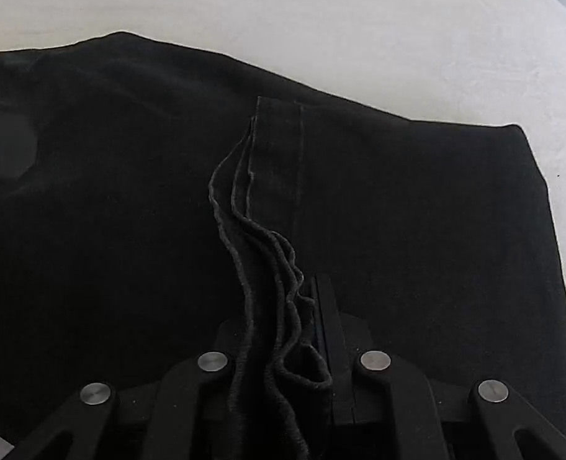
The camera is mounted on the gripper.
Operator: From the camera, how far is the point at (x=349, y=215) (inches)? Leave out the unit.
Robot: 5.9
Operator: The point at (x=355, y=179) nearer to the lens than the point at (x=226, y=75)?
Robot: Yes.
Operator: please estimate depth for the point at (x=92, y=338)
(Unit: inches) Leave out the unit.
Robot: 4.7
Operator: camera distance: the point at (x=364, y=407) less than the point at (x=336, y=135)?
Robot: Yes.
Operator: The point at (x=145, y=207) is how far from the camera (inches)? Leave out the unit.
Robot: 5.9
